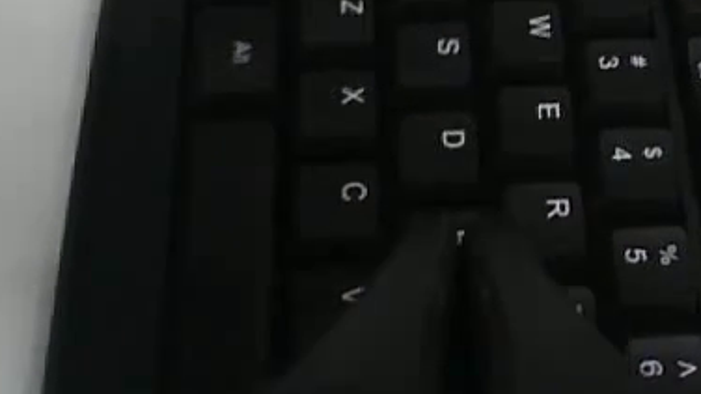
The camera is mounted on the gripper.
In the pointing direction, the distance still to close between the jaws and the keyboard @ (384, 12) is 7.7 centimeters.
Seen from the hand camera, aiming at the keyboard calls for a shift up.
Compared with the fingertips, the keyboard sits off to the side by 1.3 centimeters left.
